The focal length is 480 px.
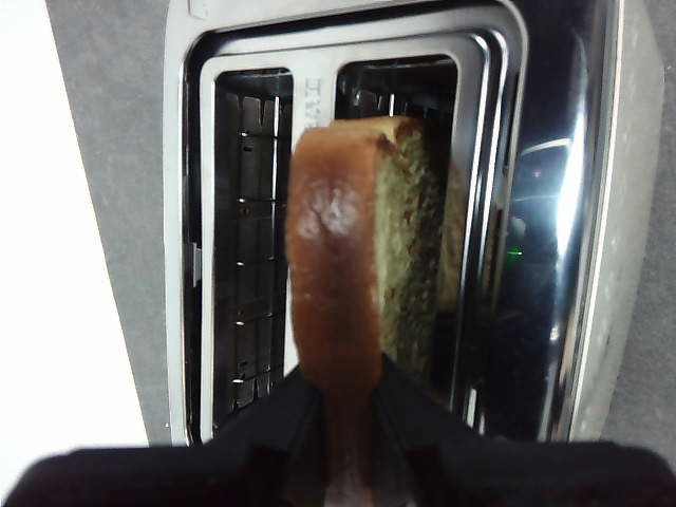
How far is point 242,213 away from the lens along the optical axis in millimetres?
189

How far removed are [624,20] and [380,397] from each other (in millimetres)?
101

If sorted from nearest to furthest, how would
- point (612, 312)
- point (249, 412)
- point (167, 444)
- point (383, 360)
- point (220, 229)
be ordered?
point (249, 412) → point (383, 360) → point (612, 312) → point (220, 229) → point (167, 444)

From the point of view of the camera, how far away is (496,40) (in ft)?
0.363

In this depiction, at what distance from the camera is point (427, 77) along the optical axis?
0.136 meters

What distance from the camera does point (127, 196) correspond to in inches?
20.58

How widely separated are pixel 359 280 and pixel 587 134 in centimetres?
6.0

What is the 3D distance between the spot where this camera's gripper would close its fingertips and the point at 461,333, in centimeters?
3.0

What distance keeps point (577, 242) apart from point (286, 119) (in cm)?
12.7

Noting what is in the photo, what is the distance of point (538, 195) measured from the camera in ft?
0.360

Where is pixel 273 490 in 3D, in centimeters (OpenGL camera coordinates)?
(-1.1, -3.7, -7.4)

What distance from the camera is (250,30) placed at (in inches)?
6.09

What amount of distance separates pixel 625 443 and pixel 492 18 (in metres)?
0.256

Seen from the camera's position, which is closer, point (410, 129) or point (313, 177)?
point (313, 177)

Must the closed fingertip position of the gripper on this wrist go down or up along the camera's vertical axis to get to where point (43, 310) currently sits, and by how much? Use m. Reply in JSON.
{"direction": "down", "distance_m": 0.032}

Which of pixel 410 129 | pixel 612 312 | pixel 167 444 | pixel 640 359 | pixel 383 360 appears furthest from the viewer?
pixel 167 444

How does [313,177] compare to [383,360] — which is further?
[383,360]

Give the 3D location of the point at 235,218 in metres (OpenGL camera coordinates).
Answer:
(-0.043, 0.014, -0.187)

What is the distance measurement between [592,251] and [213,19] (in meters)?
0.137

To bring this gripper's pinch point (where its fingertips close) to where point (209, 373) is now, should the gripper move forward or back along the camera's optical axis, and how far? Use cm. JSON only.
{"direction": "forward", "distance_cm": 6.6}

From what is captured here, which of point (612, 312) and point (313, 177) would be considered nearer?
point (313, 177)

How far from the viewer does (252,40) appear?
0.155 meters

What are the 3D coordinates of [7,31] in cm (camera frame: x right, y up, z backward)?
(-37.3, 24.6, -52.6)

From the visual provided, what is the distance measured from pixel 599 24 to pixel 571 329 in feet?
0.221

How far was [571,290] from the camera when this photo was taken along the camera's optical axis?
11.1 cm

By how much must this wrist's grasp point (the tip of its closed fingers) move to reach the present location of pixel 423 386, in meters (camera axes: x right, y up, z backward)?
(0.021, -0.007, -0.011)

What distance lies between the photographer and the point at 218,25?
0.161 metres
